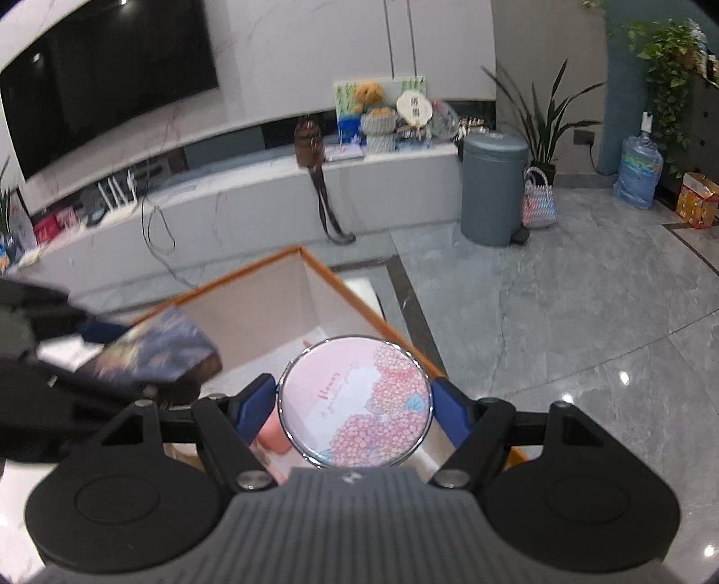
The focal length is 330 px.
If you measured from the camera, would the point at (601, 179) or the long white TV bench near (252, 202) be closer? The long white TV bench near (252, 202).
How far into the scene is the round pink floral tin near (354, 402), counting from the camera, in metres? Around 0.12 metres.
Work out how far the grey bin near (492, 189) is from the camera's viewpoint. [metres] Around 1.07 metres.
From this vantage point, how far off is the point at (100, 312), in metres? Around 1.21 metres.
